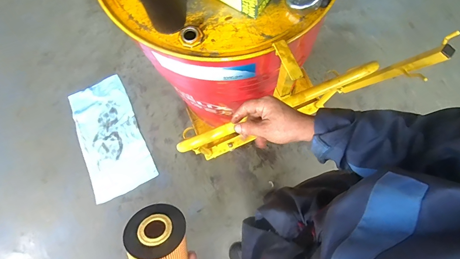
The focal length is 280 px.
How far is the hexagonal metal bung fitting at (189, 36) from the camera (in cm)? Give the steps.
Opposite edges: (179, 36), (202, 36)
Actual size ≈ 4.7 cm
Size in pixels = 202 - 179 = 23 px
Distance = focal length · actual size / size in pixels = 280 · 4.7 / 23 = 57.2 cm
